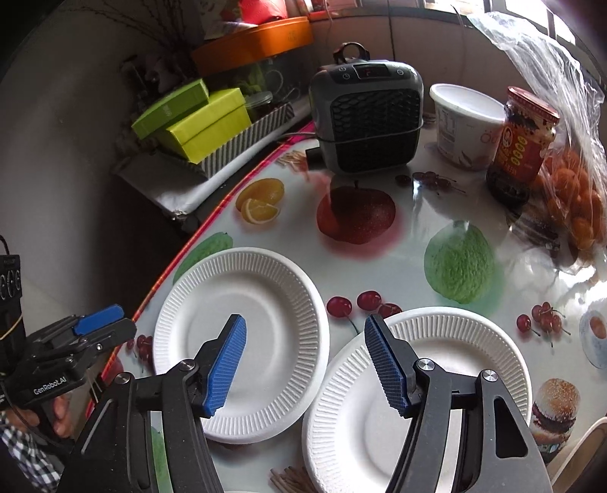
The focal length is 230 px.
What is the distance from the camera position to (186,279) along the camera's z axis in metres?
0.22

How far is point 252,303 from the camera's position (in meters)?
0.20

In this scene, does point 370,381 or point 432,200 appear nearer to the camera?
point 370,381

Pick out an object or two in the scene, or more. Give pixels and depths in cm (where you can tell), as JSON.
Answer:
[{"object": "white tub", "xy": [467, 121], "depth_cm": 18.0}, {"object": "grey fan heater", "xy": [368, 121], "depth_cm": 19.0}, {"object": "chilli sauce jar", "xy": [524, 144]}]

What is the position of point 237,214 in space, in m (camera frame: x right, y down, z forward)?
(-0.080, -0.053, 0.274)

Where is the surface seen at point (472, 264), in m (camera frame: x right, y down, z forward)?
(0.154, 0.007, 0.172)

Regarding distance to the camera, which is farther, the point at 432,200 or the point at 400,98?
the point at 432,200

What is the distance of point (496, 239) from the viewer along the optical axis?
17.7cm

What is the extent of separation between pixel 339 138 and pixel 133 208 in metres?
0.96

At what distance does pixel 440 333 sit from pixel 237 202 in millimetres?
265

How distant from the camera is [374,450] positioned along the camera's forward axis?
0.377 feet

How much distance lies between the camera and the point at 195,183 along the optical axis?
0.36 metres

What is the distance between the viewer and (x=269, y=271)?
20.2cm

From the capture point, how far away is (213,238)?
10.30 inches

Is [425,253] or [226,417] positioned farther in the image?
[425,253]

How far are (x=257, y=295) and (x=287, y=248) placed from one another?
0.184 ft

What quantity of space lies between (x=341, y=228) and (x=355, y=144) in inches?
3.47

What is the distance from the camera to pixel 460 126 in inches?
7.59
